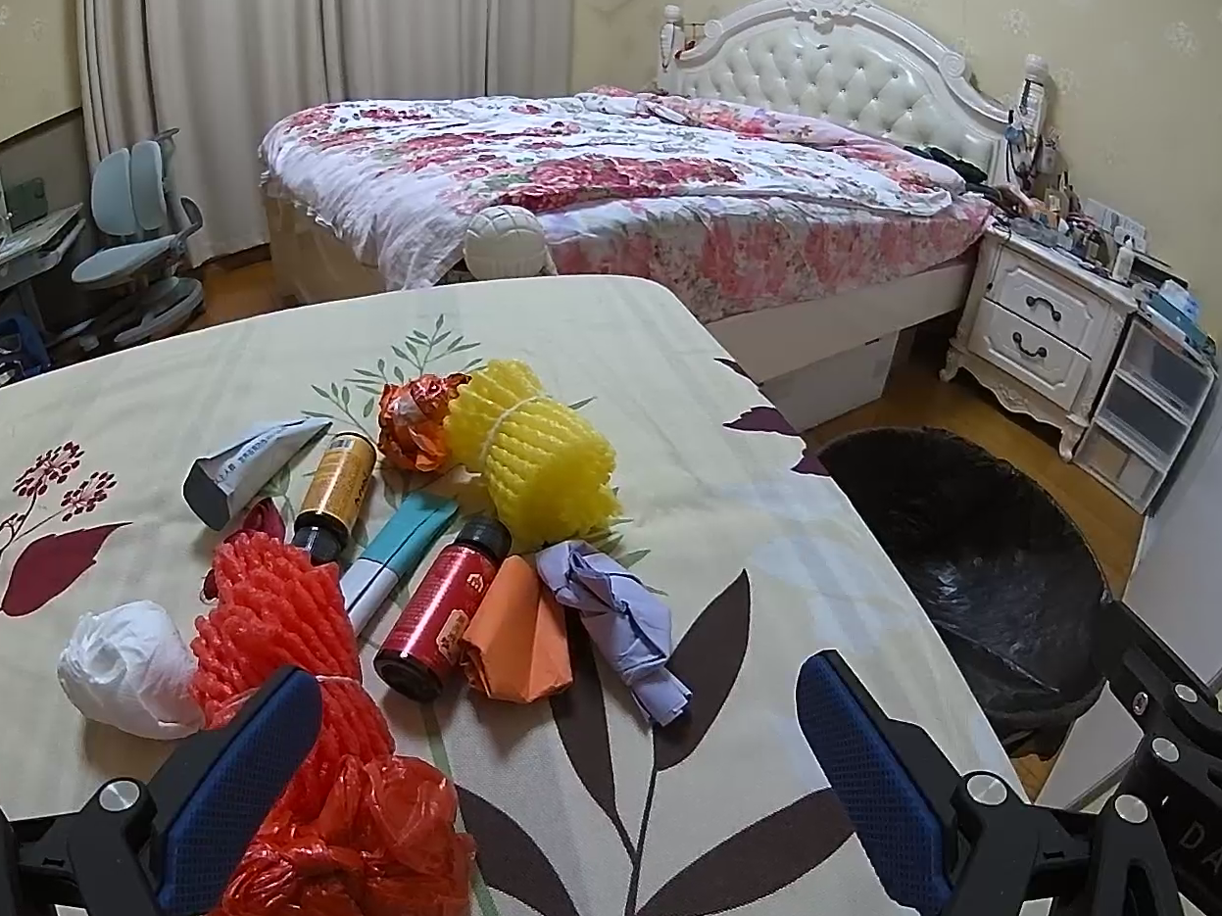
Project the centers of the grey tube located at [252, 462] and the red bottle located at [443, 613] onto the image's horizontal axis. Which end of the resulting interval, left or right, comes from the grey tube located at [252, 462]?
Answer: left
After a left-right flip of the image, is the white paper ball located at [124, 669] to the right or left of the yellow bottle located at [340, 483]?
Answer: right
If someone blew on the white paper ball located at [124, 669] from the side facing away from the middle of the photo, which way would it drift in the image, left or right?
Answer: right
